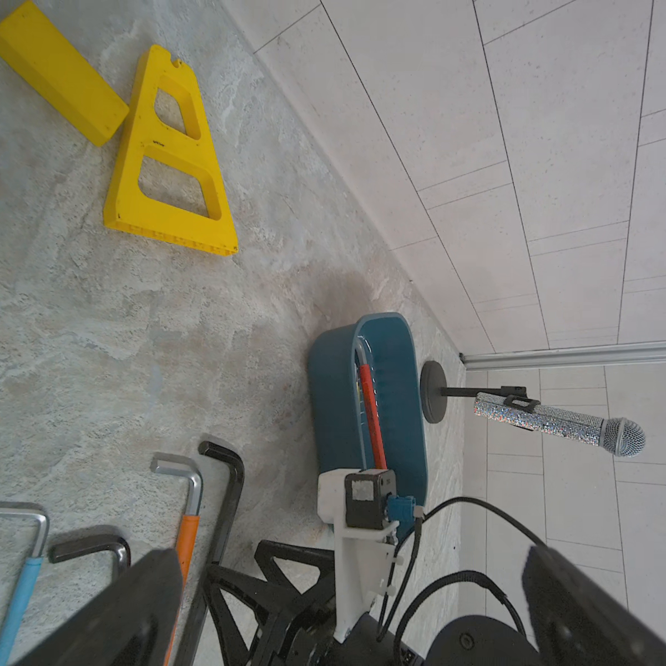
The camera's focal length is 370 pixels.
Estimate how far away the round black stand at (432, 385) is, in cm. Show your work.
Physical span ≈ 10.8 cm
Edge pixels: (431, 360), (435, 422)
Apparent span = √((435 - 431)² + (422 - 360)²) = 62 px
Depth = focal length · physical span / apparent span = 370 · 10.8 / 62 = 64.5 cm
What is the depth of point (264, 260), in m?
0.348
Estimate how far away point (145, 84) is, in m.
0.243
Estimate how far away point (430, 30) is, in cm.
34.1
